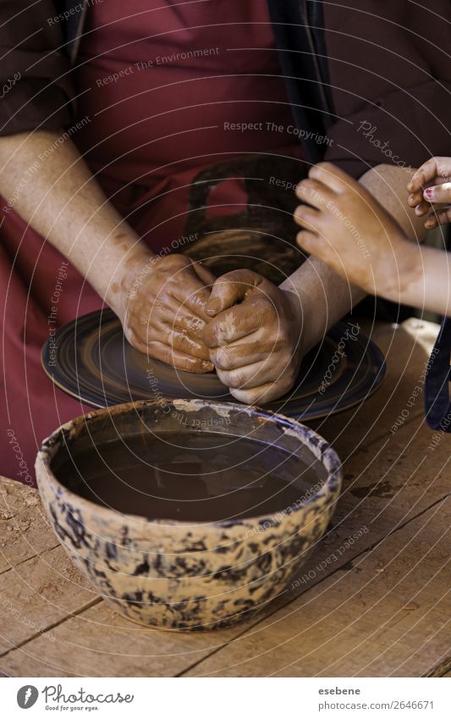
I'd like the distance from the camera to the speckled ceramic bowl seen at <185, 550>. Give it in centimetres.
I'd estimate 91.1 cm.
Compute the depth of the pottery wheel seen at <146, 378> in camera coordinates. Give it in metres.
Looks like 1.229 m.
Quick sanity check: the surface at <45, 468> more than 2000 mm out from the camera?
No.
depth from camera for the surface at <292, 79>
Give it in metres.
1.474 m or so.
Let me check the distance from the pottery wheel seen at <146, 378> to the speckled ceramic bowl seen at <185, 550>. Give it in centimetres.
Straight line: 34.5 cm.
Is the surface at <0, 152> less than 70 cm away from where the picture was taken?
No.
